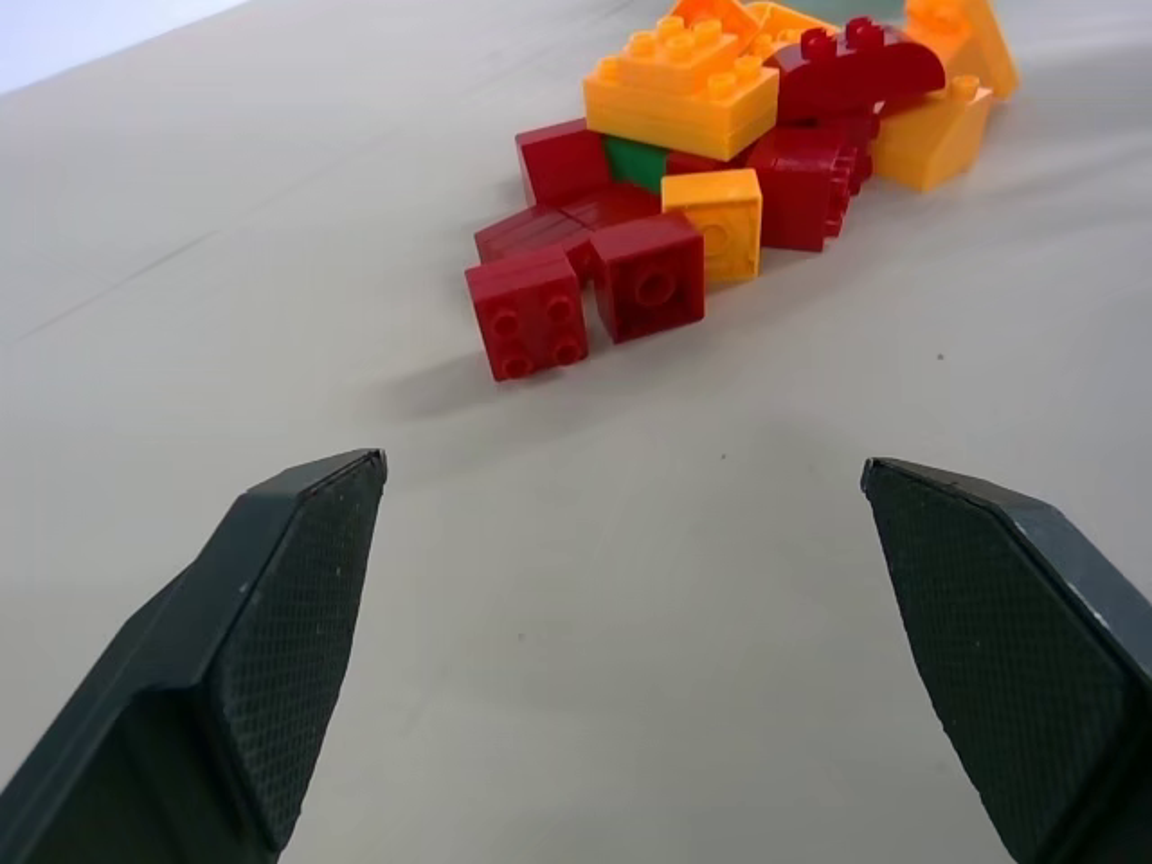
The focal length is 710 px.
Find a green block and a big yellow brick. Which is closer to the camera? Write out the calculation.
Green block: at (634, 162), depth ≈ 24.6 cm
Big yellow brick: at (683, 99), depth ≈ 22.0 cm
Compare the depths: 22.0 < 24.6
Answer: big yellow brick
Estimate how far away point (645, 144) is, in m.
0.24
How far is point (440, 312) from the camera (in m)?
0.23
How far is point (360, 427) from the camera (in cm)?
19.8
